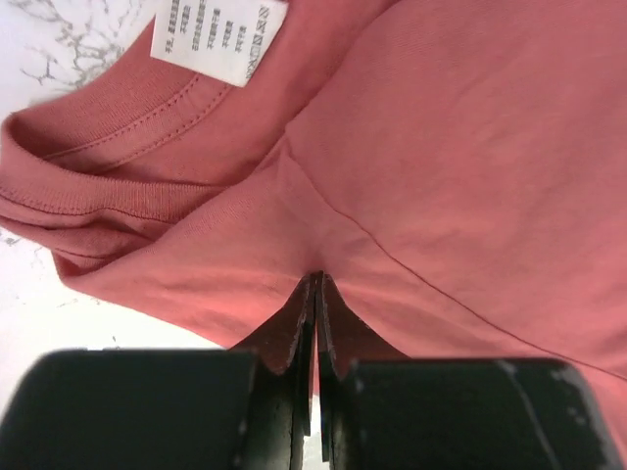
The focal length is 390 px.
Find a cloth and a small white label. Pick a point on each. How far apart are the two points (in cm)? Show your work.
Cloth: pixel (425, 152), depth: about 14.0 cm
Small white label: pixel (217, 38), depth: about 11.7 cm
Difference across the image: about 7.6 cm
Depth difference = 14.0 - 11.7 = 2.3 cm
Total distance = sqrt(difference across the image^2 + depth difference^2) = sqrt(7.6^2 + 2.3^2) = 7.9 cm
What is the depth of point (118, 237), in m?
0.144
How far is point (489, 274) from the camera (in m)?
0.164
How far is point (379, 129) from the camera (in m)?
0.135
